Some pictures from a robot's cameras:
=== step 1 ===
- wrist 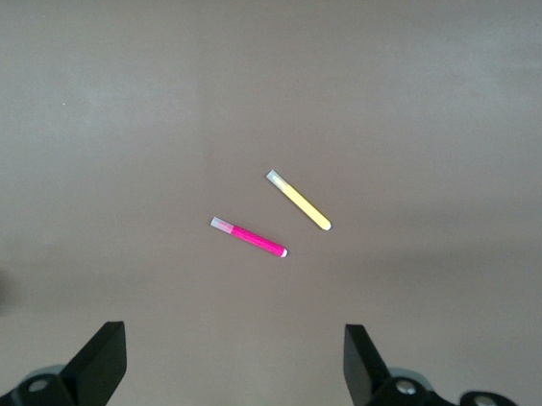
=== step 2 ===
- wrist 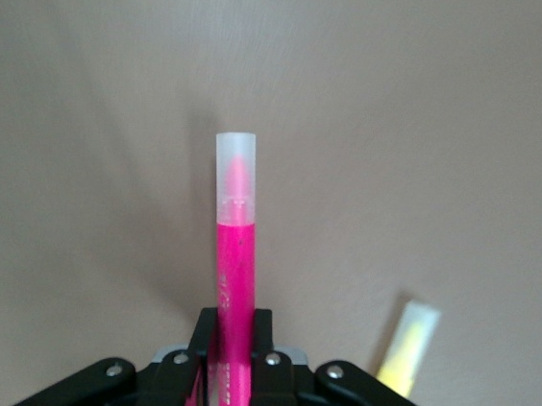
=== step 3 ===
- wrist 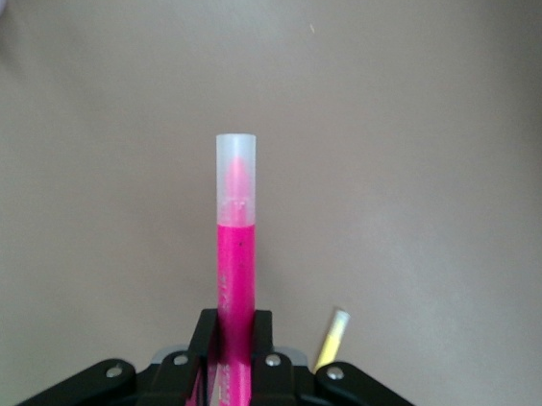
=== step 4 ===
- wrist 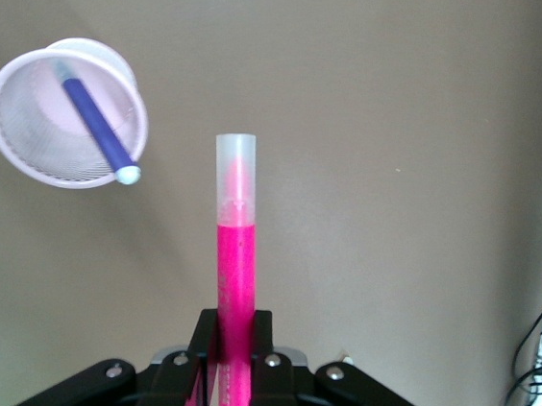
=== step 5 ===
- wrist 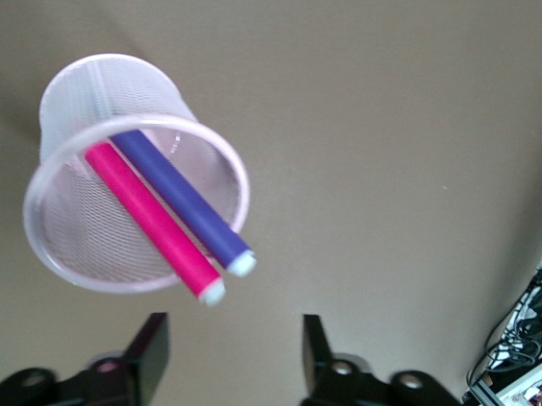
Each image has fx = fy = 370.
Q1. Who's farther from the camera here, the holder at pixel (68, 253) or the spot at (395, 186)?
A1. the spot at (395, 186)

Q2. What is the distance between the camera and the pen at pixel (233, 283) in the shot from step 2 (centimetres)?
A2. Around 14.3 centimetres.

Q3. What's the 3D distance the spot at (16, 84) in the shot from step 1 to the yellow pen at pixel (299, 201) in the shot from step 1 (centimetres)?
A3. Around 48.2 centimetres, point to point.

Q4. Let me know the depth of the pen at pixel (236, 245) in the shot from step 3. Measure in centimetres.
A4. Somewhere near 14.0 centimetres.

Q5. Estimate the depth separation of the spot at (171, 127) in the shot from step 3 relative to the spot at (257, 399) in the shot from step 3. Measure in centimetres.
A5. 31.4 centimetres behind.

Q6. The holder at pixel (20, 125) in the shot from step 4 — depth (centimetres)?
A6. Depth: 24.4 centimetres.

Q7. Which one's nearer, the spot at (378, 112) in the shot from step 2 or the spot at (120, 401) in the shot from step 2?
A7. Should be the spot at (120, 401) in the shot from step 2.

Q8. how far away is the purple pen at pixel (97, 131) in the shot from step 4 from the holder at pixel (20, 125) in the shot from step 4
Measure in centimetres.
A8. About 5.4 centimetres.

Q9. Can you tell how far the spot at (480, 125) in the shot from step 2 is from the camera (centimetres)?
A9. Somewhere near 18.5 centimetres.

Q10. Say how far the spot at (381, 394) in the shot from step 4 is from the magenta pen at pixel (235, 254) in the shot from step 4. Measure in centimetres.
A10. I get 6.6 centimetres.

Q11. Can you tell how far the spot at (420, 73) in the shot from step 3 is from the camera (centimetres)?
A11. 41.2 centimetres, roughly.

